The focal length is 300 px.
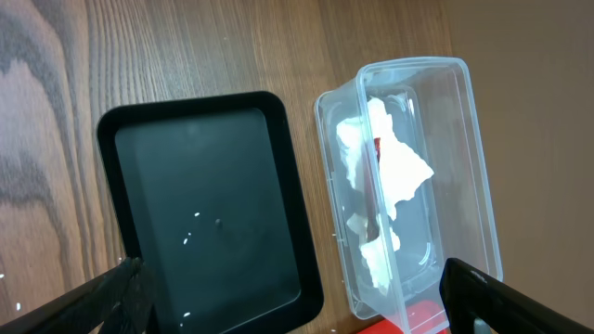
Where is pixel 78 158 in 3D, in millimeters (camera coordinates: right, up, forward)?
(-214, 9, 292)

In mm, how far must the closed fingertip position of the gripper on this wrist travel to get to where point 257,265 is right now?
286

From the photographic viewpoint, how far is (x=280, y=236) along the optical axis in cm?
37.9

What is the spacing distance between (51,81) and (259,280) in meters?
0.301

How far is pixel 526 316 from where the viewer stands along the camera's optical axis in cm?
6.0

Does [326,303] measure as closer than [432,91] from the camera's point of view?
Yes

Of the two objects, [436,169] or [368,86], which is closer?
[368,86]

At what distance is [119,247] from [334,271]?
0.864 feet

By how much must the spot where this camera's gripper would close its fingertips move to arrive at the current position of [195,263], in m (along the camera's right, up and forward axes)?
(-0.112, -0.072, 0.238)

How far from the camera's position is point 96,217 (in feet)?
0.968

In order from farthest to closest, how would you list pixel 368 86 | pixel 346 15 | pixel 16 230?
pixel 346 15
pixel 368 86
pixel 16 230

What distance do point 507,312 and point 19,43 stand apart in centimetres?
39.8

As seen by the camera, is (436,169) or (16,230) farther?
(436,169)

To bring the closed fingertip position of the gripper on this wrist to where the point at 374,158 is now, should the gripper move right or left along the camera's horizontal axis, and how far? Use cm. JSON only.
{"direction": "right", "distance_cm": 8.3}

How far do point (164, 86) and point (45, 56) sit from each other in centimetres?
10.7

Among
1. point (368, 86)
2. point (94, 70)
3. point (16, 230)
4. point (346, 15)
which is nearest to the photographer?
point (16, 230)

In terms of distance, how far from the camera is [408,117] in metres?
0.476

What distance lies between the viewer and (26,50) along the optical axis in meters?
0.279

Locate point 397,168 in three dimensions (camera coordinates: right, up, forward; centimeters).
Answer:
(14.7, -0.1, 44.2)

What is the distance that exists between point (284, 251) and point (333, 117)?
0.604ft

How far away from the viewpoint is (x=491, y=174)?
0.524 meters

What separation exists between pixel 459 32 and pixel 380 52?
0.175m

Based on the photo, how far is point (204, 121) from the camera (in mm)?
344

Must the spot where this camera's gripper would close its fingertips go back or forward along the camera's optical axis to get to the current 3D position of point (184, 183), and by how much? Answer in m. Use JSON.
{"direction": "forward", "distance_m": 0.237}

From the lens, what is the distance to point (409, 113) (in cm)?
47.7

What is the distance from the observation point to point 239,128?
362 mm

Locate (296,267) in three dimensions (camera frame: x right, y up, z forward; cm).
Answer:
(-0.1, -12.8, 38.6)
